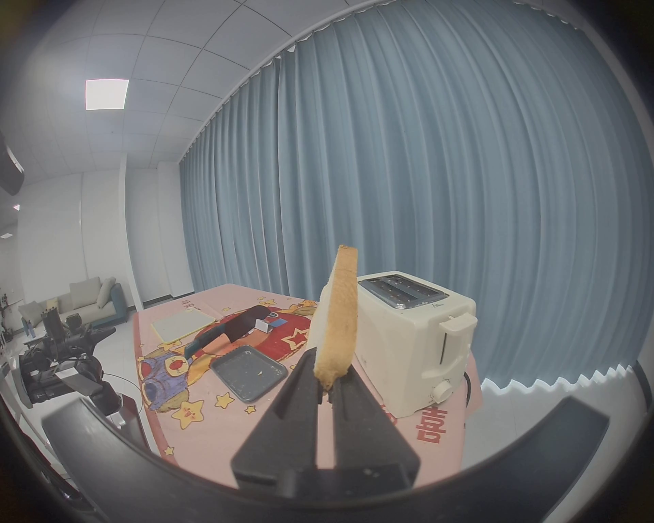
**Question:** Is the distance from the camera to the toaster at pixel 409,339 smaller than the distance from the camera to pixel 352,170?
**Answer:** yes

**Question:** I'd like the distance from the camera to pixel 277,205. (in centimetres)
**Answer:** 132.6 cm

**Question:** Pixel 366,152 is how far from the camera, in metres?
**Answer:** 0.932 m

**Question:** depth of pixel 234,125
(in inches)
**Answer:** 59.9 in

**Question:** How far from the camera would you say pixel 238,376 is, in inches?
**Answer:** 11.4 in

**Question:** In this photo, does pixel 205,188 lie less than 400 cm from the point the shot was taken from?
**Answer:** yes

